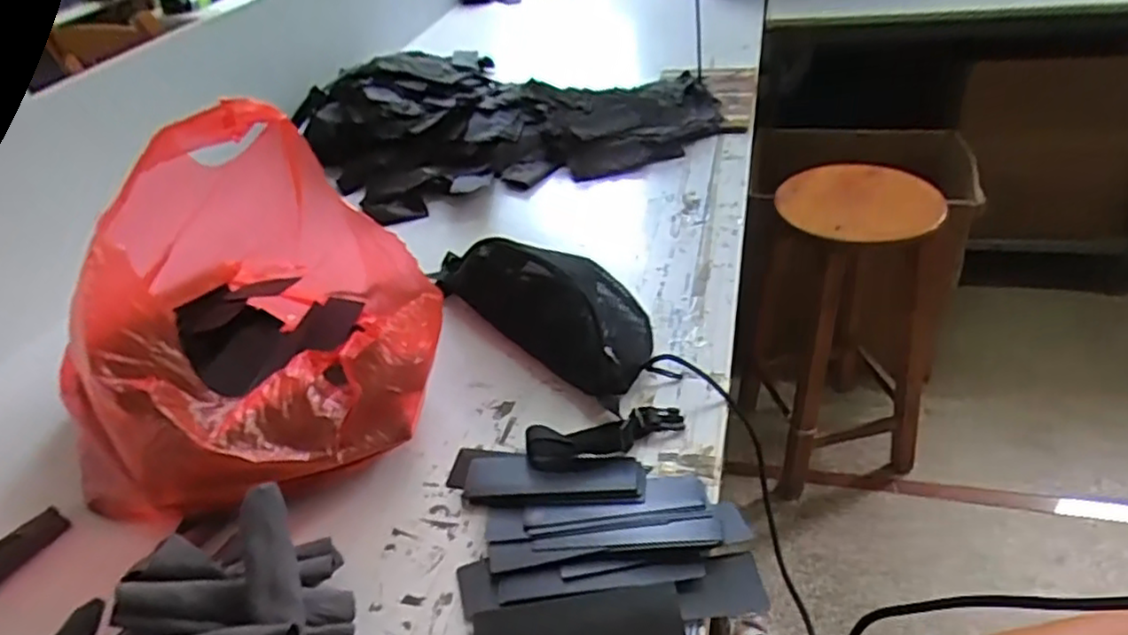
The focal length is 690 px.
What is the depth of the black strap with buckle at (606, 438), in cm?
62.3
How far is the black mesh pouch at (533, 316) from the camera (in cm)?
77.2
